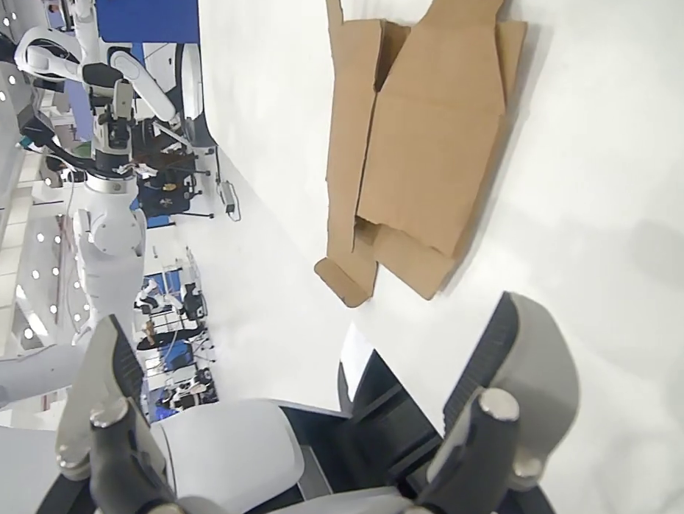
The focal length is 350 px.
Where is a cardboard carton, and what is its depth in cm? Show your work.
Location: (423, 96)
Edges: (415, 290), (425, 14)
Apparent size = sqrt((425 - 415)^2 + (290 - 14)^2) = 276 px
Physical size: about 16.3 cm
Depth = focal length * physical size / apparent size = 350 * 16.3 / 276 = 20.7 cm
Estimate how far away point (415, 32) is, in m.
0.192
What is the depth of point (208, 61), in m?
0.604
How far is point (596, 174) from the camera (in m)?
0.150
